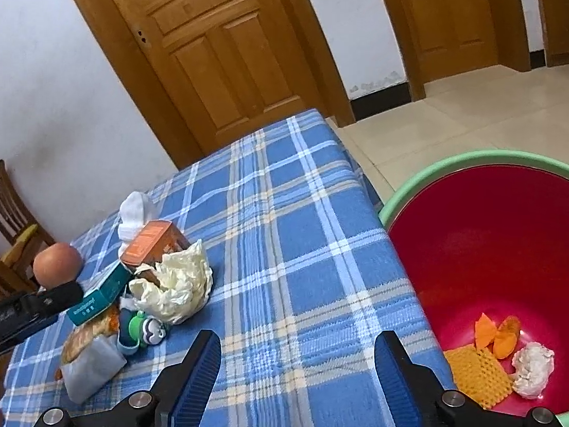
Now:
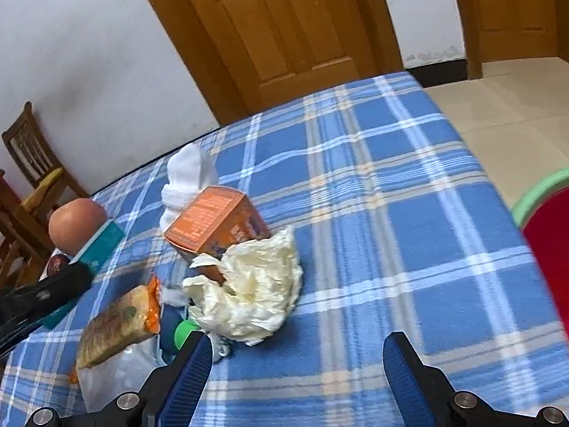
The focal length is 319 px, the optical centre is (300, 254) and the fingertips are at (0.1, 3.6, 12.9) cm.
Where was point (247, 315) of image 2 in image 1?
[168, 297]
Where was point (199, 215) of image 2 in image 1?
[142, 241]
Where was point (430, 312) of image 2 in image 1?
[298, 285]
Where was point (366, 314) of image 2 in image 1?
[255, 295]
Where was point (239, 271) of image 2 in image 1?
[166, 272]
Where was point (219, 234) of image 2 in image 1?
[155, 251]
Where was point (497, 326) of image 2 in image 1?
[348, 288]
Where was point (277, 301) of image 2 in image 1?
[187, 286]
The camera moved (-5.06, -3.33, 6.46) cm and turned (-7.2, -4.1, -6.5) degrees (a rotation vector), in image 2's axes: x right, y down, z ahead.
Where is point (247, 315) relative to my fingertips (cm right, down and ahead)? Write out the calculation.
Same point in image 1: (168, 297)
Lens distortion: small
With the camera's turn undone = (168, 297) rotated by (7.2, 4.1, 6.5) degrees = (193, 243)
Shift in y = 243 - 315 = -72 px
Pixels from centre = 243 - 254 = -11 px
Depth = (focal length * move down - pixels from centre * move ahead) / shift = (319 * (-3.33) - (-11) * 6.46) / (-72) = (-1062.27 - (-71.06)) / (-72) = -991.21 / (-72) = 13.8 cm
Right of the camera = (x - centre x) * depth / focal length = (247 - 300) * 13.8 / 319 = -2.3 cm
Down from the camera = (y - centre y) * depth / focal length = (315 - 254) * 13.8 / 319 = 2.6 cm
Offset = (right, down, depth) - fingertips = (-2.3, 2.6, 13.8) - (0.1, 3.6, 12.9) = (-2.4, -1.0, 0.9) cm
Would the fingertips close on that exact spot? maybe
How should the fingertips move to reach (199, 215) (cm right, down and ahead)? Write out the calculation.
Same point in image 1: (142, 241)
Lens distortion: too large to triangulate
Depth ~ 18.7 cm
Right of the camera ~ -6.2 cm
Down from the camera ~ -2.4 cm
Offset = (right, down, depth) - fingertips = (-6.2, -2.4, 18.7) - (0.1, 3.6, 12.9) = (-6.3, -6.0, 5.8) cm
Would the fingertips close on that exact spot? no
